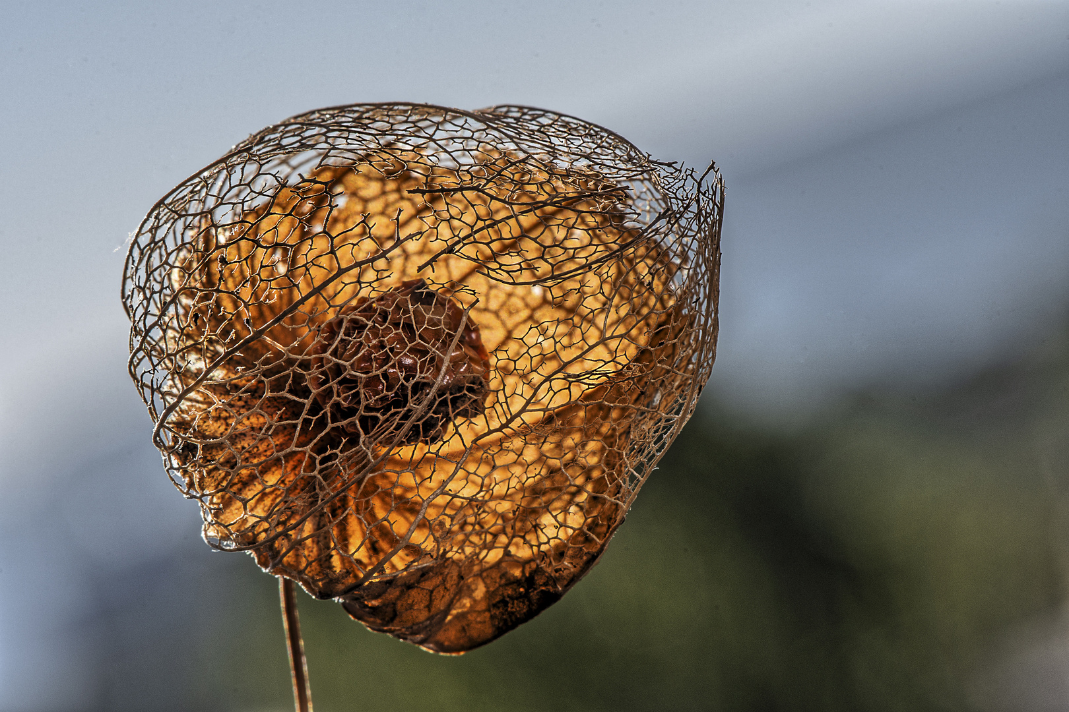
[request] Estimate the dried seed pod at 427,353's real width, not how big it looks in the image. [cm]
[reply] 4.3
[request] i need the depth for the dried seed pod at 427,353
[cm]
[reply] 7.3
